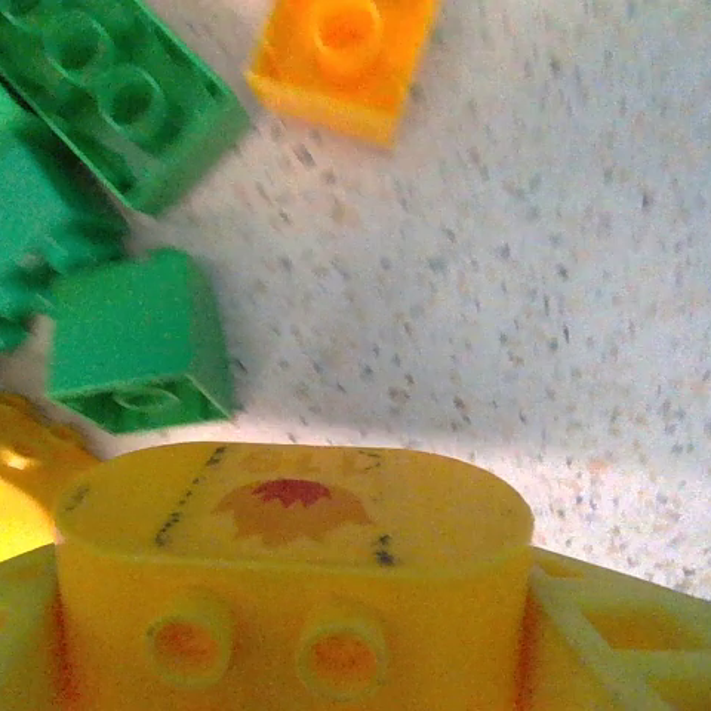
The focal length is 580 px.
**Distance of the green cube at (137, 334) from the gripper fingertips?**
about 0.056 meters

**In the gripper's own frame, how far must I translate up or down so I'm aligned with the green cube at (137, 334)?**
up by 0.025 meters

